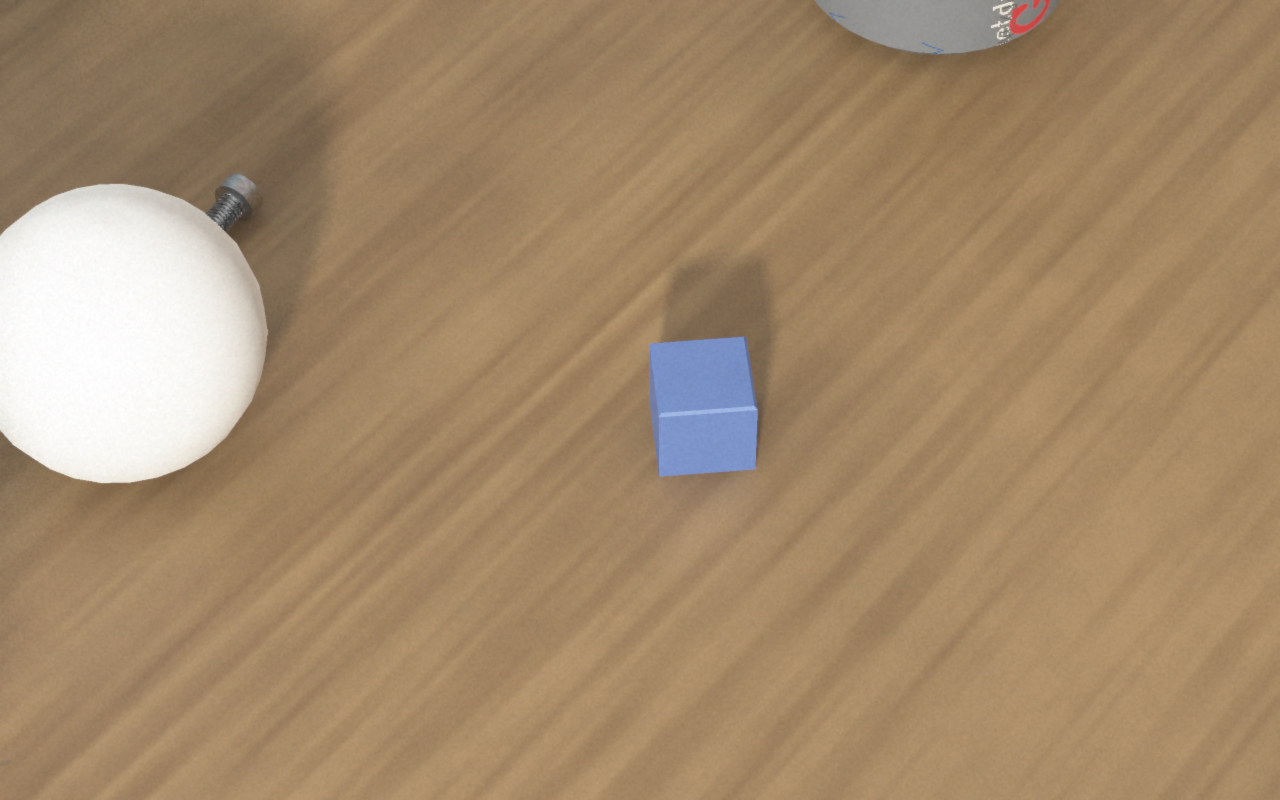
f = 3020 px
The ball seen at (124, 333) is at a depth of 547 mm.
Seen from the camera, the point at (1143, 696) lies at a depth of 553 mm.
The camera is separated from the cube seen at (703, 406) by 574 mm.
The z-distance from the camera to the point at (154, 290) is 550 mm.
The range from the camera to the point at (132, 390) is 549 mm.
From the look of it, the point at (178, 418) is 556 mm from the camera.
